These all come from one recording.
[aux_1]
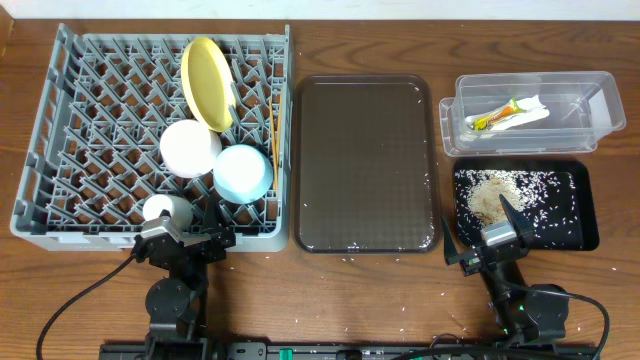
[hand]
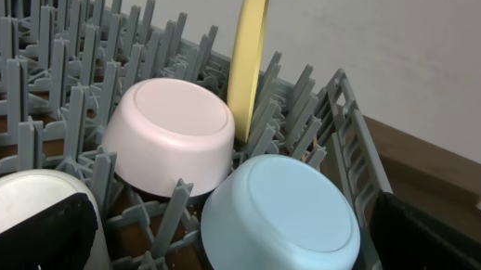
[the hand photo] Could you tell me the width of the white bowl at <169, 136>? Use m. 0.104
